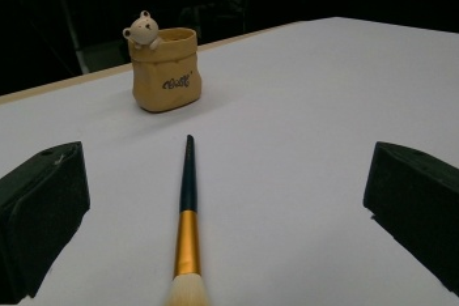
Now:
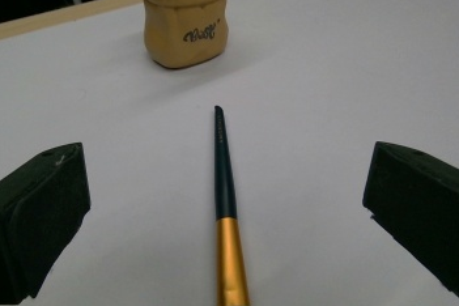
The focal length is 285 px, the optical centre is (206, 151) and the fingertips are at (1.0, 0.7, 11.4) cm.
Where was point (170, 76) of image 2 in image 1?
[153, 118]
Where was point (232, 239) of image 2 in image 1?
[191, 226]
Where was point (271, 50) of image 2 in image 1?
[239, 95]
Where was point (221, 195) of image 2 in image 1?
[185, 193]
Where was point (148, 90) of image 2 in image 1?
[134, 128]
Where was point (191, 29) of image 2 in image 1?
[168, 79]
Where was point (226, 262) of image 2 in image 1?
[183, 242]
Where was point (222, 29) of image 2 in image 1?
[196, 79]
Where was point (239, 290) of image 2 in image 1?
[193, 262]
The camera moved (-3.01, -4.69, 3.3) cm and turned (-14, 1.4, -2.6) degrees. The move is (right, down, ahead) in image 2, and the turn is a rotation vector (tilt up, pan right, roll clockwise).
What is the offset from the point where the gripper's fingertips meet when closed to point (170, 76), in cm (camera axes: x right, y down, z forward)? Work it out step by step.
In image 1: (153, 118)
Lens distortion: small
Without the rotation = (153, 118) rotated by (14, -1.4, 2.6) degrees = (145, 41)
Disparity in y = 41 - 76 = -35 px
Pixels from centre = 41 - 151 = -110 px
Depth = (focal length * move down - pixels from centre * move ahead) / disparity = (285 * (-4.69) - (-110) * 3.3) / (-35) = (-1336.65 - (-363)) / (-35) = -973.65 / (-35) = 27.8 cm
Right of the camera = (x - centre x) * depth / focal length = (170 - 206) * 27.8 / 285 = -3.5 cm
Down from the camera = (y - centre y) * depth / focal length = (76 - 151) * 27.8 / 285 = -7.3 cm
Offset = (right, down, depth) - fingertips = (-3.5, -7.3, 27.8) - (1.0, 0.7, 11.4) = (-4.5, -8.0, 16.4) cm
Between the fingers? no
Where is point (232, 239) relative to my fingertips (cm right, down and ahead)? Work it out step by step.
In image 1: (191, 226)
Lens distortion: small
Without the rotation = (191, 226) rotated by (14, -1.4, 2.6) degrees = (183, 154)
Disparity in y = 154 - 239 = -85 px
Pixels from centre = 154 - 151 = 3 px
Depth = (focal length * move down - pixels from centre * move ahead) / disparity = (285 * (-4.69) - 3 * 3.3) / (-85) = (-1336.65 - 9.9) / (-85) = -1346.55 / (-85) = 15.8 cm
Right of the camera = (x - centre x) * depth / focal length = (232 - 206) * 15.8 / 285 = 1.4 cm
Down from the camera = (y - centre y) * depth / focal length = (239 - 151) * 15.8 / 285 = 4.9 cm
Offset = (right, down, depth) - fingertips = (1.4, 4.9, 15.8) - (1.0, 0.7, 11.4) = (0.4, 4.2, 4.4) cm
Between the fingers? no
